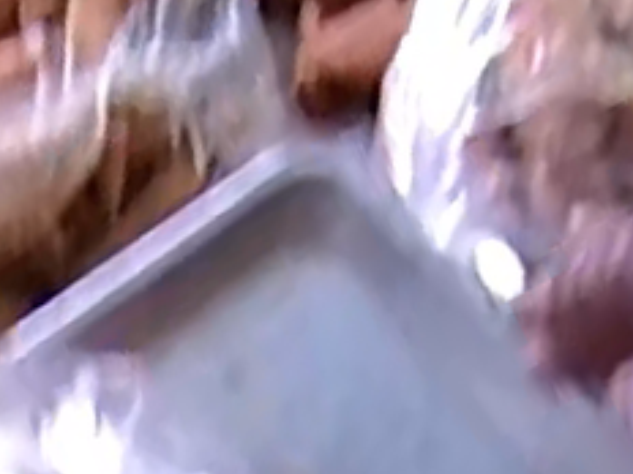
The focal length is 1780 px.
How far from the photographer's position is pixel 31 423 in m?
0.410

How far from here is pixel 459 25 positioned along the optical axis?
63.1 cm

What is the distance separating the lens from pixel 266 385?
54.9 cm

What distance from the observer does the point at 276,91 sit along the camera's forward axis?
68.2 centimetres

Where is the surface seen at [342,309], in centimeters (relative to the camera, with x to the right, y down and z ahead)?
(0.8, 2.2, 55.7)

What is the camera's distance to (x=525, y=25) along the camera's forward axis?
0.618 meters

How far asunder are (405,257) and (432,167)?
0.196 ft

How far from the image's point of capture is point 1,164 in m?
0.601

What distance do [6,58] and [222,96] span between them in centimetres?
8.1

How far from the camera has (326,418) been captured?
54.4 cm

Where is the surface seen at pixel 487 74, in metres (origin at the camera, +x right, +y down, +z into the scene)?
(0.058, -0.056, 0.622)

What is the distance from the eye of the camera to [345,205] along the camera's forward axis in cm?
56.6

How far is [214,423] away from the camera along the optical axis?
0.544 metres

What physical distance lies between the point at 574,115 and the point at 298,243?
0.109 m

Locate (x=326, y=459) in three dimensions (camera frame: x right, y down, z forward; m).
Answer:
(0.003, 0.067, 0.540)
